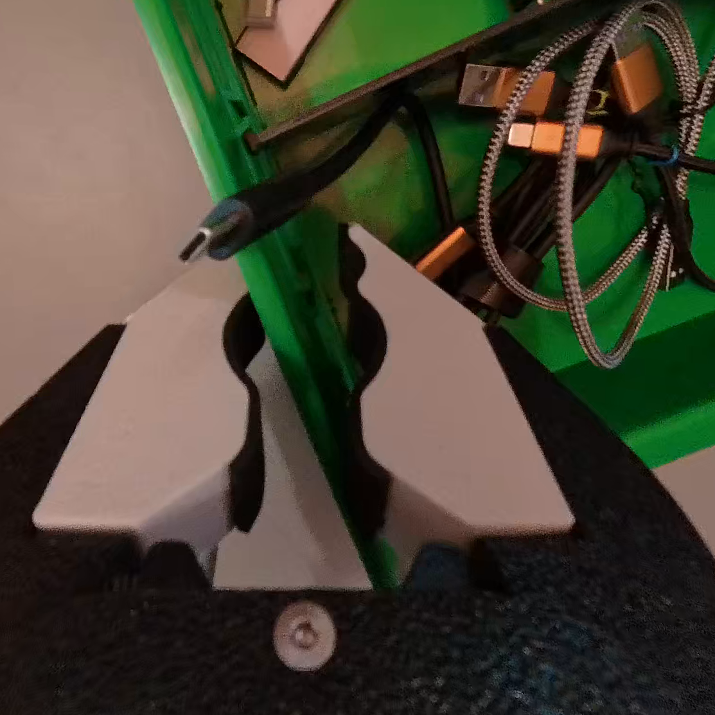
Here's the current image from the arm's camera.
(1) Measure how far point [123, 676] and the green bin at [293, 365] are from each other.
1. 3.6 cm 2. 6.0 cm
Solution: 2.
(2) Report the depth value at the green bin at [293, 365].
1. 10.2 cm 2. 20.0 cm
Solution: 1.
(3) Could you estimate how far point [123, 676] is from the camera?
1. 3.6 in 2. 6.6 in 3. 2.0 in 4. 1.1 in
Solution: 3.
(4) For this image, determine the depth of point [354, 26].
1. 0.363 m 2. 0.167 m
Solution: 2.
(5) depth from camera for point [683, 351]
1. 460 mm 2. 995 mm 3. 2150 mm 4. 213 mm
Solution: 4.
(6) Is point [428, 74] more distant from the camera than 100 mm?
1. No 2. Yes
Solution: 2.
